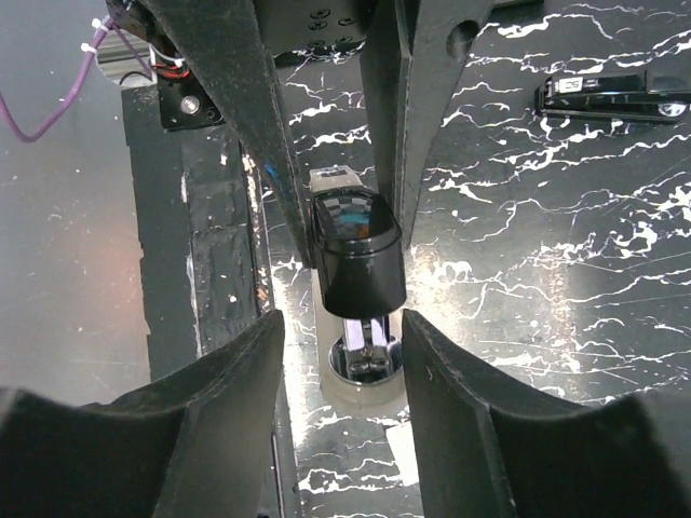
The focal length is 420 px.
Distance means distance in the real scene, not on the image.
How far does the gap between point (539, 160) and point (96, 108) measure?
482 millimetres

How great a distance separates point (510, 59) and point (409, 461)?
42.5 centimetres

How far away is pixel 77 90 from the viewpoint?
0.465m

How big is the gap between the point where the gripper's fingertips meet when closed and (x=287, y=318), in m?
0.295

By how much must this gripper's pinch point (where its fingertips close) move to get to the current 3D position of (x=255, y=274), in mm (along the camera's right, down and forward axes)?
(-93, -8, 294)

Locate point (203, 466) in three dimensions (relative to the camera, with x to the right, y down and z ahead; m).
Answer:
(-0.022, 0.032, 0.066)

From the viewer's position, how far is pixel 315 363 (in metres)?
0.430

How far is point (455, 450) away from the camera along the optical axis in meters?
0.077

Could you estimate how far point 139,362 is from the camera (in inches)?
17.33

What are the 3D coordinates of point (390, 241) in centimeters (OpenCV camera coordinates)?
(1.3, -0.6, 12.4)

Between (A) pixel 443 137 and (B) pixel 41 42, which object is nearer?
(A) pixel 443 137

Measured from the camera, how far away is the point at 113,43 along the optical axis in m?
0.468

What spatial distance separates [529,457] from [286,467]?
16.70 inches

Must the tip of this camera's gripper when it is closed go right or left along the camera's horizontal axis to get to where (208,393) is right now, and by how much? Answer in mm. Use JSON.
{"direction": "left", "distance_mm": 23}

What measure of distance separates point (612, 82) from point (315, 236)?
402 mm

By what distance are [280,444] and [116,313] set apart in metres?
0.220

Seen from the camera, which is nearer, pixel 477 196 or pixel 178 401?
pixel 178 401

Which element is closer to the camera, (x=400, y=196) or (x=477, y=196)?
(x=400, y=196)

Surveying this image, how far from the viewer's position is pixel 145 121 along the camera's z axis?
46.0cm

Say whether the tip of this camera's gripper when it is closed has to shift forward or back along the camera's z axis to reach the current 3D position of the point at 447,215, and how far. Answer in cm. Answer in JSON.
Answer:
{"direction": "forward", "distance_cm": 28.7}

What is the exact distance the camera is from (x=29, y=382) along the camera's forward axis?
44.6cm

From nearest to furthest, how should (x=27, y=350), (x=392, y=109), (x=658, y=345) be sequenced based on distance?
(x=392, y=109) < (x=658, y=345) < (x=27, y=350)

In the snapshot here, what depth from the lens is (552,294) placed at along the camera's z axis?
0.425 meters

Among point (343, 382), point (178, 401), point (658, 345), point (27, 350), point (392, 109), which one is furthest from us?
point (27, 350)

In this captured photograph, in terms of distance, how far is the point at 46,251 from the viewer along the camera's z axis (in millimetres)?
455

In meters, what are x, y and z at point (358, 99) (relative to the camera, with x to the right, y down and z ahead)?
(0.014, -0.174, 0.450)

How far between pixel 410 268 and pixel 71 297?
362 millimetres
